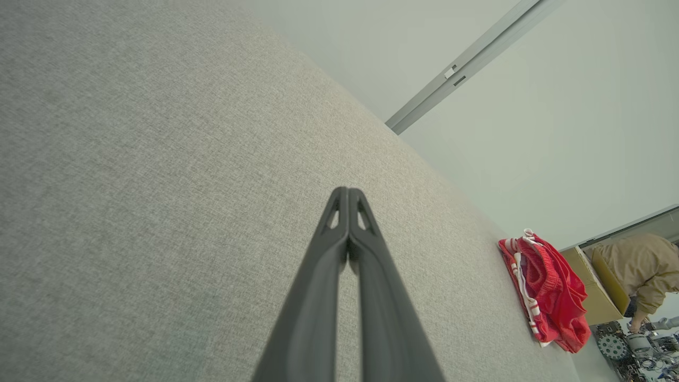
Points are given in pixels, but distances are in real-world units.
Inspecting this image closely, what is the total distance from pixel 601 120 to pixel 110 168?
1.02 meters

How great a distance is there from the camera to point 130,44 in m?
0.18

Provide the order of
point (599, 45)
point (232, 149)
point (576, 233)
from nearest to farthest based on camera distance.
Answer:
point (232, 149)
point (599, 45)
point (576, 233)

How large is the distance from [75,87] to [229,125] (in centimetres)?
9.0

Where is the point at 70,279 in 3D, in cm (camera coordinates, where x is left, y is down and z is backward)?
(11.8, 4.2, -10.8)

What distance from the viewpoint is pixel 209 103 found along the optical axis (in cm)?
19.9

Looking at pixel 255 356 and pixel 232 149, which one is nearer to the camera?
pixel 255 356

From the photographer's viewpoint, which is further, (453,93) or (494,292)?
(453,93)

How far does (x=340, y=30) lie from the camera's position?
598mm

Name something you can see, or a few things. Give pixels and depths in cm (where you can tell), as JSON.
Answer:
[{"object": "cardboard box", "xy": [593, 296], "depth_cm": 95.5}, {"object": "tan jacket", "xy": [639, 265]}]

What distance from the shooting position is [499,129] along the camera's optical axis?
2.427 ft

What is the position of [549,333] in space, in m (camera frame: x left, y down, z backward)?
(-0.311, 0.220, -0.369)

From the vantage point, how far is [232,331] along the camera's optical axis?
5.50 inches

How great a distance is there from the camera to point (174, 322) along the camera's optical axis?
12.6 centimetres

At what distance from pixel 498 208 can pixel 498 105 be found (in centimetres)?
40.7

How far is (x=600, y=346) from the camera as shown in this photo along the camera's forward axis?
6.497 ft

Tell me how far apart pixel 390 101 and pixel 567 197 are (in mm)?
707

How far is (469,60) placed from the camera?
0.63 m
